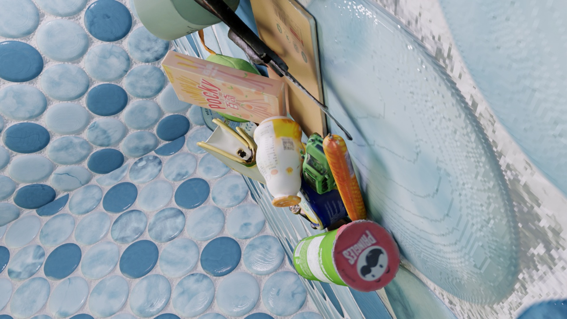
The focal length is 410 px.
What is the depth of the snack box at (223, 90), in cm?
52.9
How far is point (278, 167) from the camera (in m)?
0.473
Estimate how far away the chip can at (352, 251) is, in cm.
52.1
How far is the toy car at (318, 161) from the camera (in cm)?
46.3
